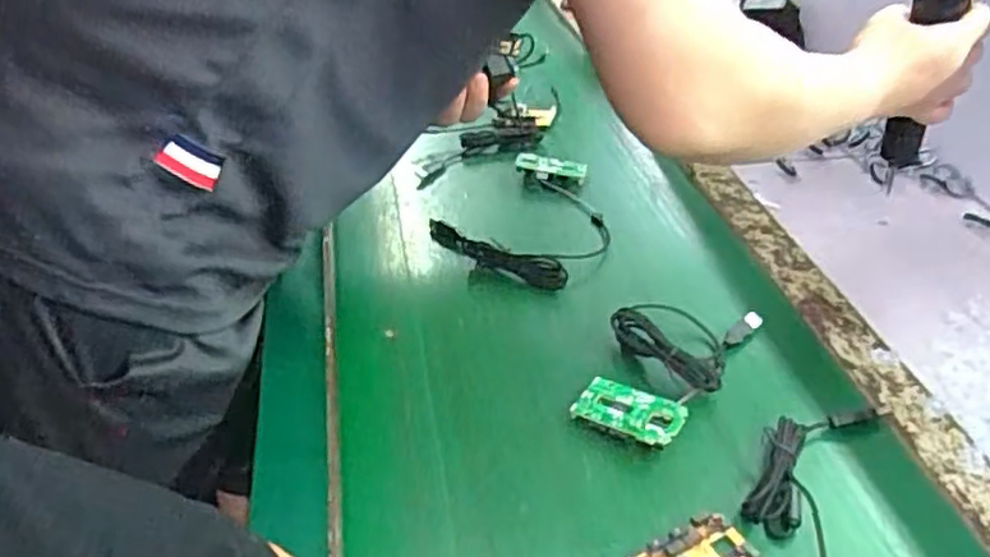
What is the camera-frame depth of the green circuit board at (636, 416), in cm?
57.9
